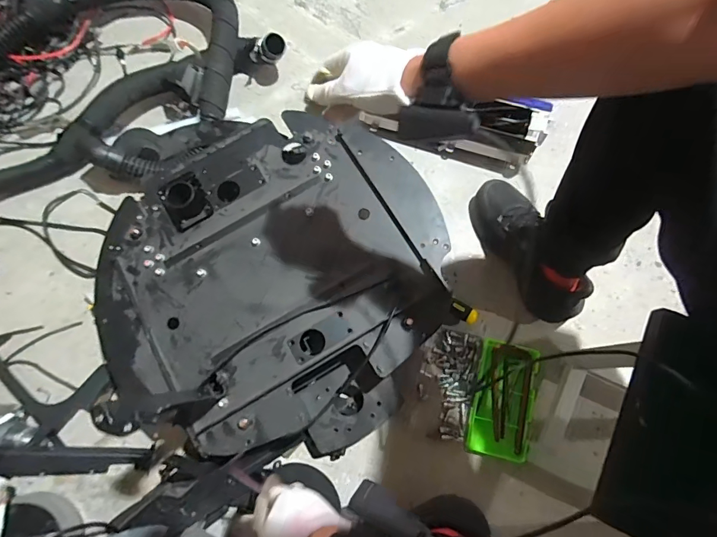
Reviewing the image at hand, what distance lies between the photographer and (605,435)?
2.344ft

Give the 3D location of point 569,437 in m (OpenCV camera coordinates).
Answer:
(0.353, 0.284, 0.715)

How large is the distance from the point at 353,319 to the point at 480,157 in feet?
1.43

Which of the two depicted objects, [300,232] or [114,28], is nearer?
[300,232]

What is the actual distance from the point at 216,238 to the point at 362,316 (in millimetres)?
272

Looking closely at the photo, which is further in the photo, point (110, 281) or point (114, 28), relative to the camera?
point (114, 28)

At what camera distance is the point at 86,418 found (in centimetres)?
73.6

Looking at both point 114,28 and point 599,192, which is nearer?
point 599,192

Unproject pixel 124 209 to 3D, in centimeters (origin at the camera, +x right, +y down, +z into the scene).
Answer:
(-40.6, -10.2, 74.1)

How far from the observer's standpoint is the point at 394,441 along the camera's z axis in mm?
726

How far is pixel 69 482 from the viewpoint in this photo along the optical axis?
27.92 inches

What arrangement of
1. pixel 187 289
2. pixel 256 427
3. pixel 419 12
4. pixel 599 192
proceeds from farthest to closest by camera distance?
pixel 419 12, pixel 187 289, pixel 256 427, pixel 599 192

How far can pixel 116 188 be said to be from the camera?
0.84 meters

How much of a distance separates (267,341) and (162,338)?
0.17 meters

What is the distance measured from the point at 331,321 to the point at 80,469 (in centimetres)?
49.4

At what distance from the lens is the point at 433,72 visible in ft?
1.26

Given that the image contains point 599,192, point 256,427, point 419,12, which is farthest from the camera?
point 419,12

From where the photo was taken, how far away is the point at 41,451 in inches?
25.90

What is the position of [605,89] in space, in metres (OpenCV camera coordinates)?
(0.196, -0.142, 0.340)

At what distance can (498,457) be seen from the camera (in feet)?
2.33

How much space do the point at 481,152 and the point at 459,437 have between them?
52.7cm

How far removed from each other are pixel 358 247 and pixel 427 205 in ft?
0.45

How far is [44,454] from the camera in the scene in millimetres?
658
